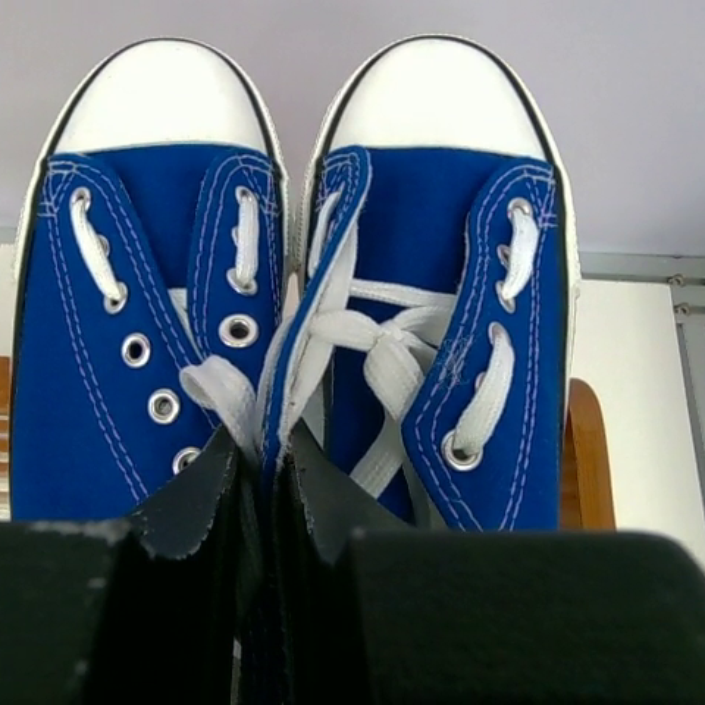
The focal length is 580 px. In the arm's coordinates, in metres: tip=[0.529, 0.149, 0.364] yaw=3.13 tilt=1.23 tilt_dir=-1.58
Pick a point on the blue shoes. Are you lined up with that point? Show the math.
Blue shoes: at (147, 281)
Spot straight below the gripper: (263, 421)
Offset right in the picture ≈ -0.031 m
Offset up in the picture ≈ 0.036 m
Picture right, in the arm's axes = (cos(yaw), sin(yaw)) = (cos(3.13), sin(3.13)) = (-1.000, 0.012)
Picture up, in the arm's axes = (-sin(yaw), cos(yaw)) = (-0.012, -1.000)
Move = offset right * picture right + offset up * picture up = -0.031 * (-1.000, 0.012) + 0.036 * (-0.012, -1.000) = (0.031, -0.036) m
New position = tip + move = (0.529, 0.149) + (0.031, -0.036) = (0.560, 0.113) m
Length of the move = sqrt(0.031^2 + (-0.036)^2) = 0.048 m
Lined up (within 0.02 m)? 0.048 >= 0.02, so no
